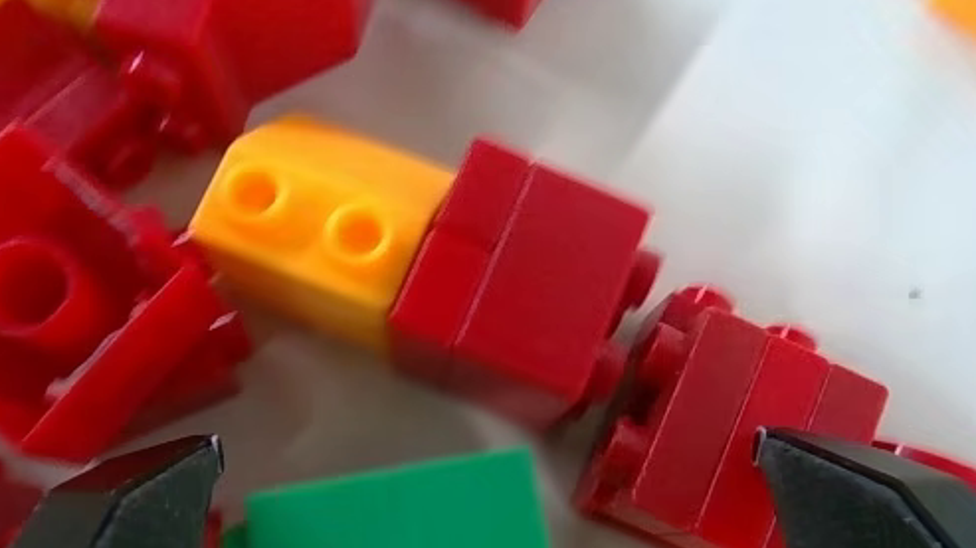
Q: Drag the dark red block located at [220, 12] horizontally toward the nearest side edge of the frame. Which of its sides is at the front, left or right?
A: left
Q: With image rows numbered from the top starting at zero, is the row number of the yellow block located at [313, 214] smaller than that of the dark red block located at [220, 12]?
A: no
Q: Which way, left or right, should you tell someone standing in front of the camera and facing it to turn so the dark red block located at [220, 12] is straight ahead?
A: right
